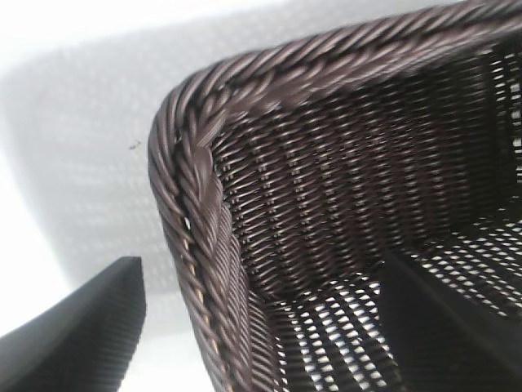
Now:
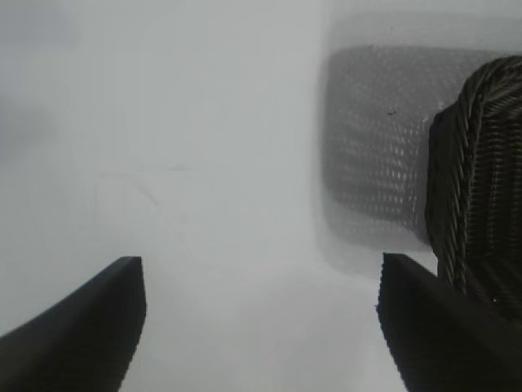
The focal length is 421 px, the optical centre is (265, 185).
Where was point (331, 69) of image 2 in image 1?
[7, 110]
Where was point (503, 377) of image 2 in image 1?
on the gripper
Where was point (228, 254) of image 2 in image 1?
out of view
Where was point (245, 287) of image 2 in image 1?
out of view
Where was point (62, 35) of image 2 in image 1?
out of view
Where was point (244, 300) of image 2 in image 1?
out of view
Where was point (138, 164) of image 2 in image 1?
out of view
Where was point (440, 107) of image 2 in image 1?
hidden
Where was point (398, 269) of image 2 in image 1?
on the gripper
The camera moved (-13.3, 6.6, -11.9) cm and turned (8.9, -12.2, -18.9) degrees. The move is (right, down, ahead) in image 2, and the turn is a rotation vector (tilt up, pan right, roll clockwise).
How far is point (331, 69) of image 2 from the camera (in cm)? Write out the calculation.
In image 1: (7, 110)
Lens distortion: small
With the camera's turn undone = (7, 110) rotated by (-8.9, 12.2, 18.9) degrees = (144, 123)
Parallax in x = 144 − 331 = -187 px
Pixels from centre = 144 − 265 = -121 px
Depth = (focal length × move right − pixels from centre × move ahead) / parallax = (421 × (-13.3) − (-121) × (-11.9)) / (-187) = (-5599.3 − 1439.9) / (-187) = -7039.2 / (-187) = 37.6 cm
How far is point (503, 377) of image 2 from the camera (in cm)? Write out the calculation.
In image 1: it moves with the camera, so can't triangulate
Estimated depth ≈ 6.8 cm
